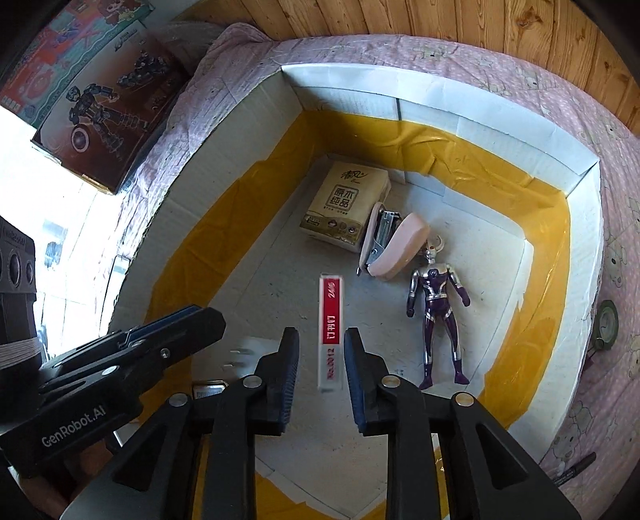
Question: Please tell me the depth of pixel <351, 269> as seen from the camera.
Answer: Around 206 mm.

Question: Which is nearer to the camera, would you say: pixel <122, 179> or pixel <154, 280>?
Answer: Pixel <154, 280>, it seems.

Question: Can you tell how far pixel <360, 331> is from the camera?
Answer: It's roughly 190 mm from the lens.

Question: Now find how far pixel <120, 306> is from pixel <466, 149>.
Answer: About 254 mm, straight-line.

